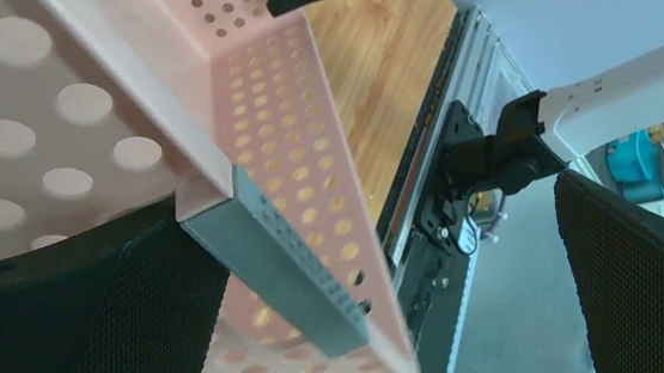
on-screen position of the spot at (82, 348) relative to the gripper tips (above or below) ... below
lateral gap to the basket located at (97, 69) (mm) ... left: 51
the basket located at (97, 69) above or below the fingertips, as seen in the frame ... above
